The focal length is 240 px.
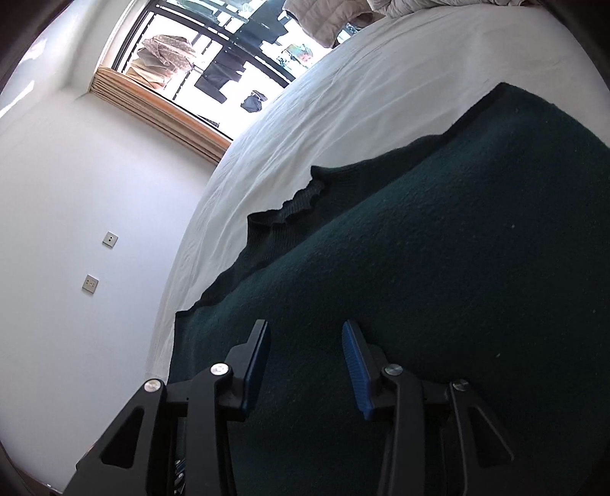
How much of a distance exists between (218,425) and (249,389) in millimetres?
20

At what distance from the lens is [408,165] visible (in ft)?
0.464

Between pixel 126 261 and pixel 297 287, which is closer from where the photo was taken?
pixel 297 287

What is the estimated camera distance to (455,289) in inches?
3.33

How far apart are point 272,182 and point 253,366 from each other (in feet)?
1.002

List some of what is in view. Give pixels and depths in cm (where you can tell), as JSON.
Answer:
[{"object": "white wall", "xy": [76, 229]}, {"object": "sweater", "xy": [458, 286], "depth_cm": 8.4}]

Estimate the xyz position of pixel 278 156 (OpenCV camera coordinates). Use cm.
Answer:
(-4.7, -18.9, 38.4)

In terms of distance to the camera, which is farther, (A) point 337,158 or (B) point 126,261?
(B) point 126,261

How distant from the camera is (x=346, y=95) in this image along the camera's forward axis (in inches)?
12.50

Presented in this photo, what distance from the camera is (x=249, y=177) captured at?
0.456 meters

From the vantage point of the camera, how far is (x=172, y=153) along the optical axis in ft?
5.837

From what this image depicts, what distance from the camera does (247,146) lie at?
0.708m

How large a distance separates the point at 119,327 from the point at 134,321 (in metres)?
0.111

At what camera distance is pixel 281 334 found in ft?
0.468

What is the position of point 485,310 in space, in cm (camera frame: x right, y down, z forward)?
(7.2, 1.9, 7.2)

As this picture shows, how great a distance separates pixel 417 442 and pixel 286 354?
0.102 metres

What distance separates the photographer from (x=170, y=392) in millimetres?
65

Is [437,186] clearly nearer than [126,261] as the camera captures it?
Yes
